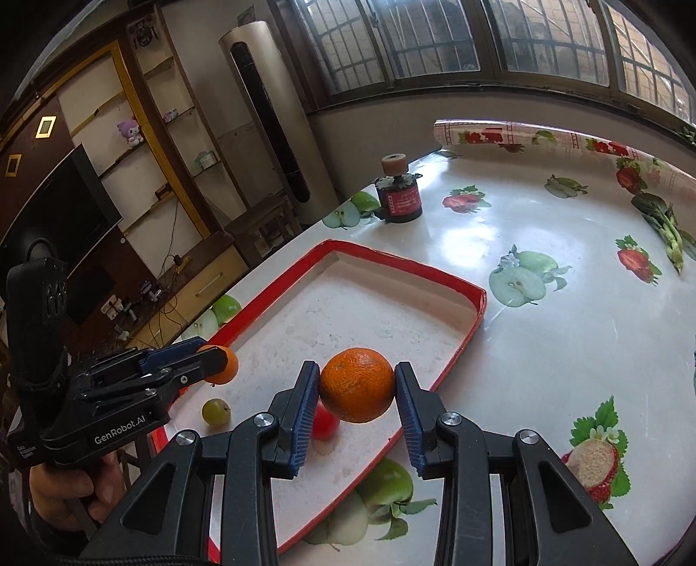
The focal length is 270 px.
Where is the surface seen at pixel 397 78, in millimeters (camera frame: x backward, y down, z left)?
(-1205, -1354, -258)

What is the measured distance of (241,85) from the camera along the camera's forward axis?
124.0 cm

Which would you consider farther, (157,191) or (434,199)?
(157,191)

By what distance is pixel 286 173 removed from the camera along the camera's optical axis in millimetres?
1747

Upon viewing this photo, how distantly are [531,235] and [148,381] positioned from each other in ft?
1.27

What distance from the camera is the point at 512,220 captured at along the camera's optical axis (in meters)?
0.30

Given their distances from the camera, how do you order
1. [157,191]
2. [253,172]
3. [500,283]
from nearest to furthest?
[500,283]
[157,191]
[253,172]

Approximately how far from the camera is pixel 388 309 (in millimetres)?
254

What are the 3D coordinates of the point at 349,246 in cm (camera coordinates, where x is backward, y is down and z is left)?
(-30.2, -6.1, 0.6)

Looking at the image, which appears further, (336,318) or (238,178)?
(238,178)

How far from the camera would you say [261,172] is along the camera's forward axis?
184.7cm

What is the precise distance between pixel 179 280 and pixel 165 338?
1.293ft

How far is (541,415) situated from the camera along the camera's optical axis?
0.472ft

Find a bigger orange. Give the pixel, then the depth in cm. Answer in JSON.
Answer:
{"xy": [358, 385], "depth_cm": 10.8}

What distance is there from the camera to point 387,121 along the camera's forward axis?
1.37 meters

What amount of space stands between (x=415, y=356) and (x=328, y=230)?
236 millimetres

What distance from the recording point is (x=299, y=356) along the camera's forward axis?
0.25 meters

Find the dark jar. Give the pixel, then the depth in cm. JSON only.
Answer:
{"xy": [399, 196], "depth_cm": 33.3}

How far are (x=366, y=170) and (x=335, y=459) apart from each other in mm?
1953
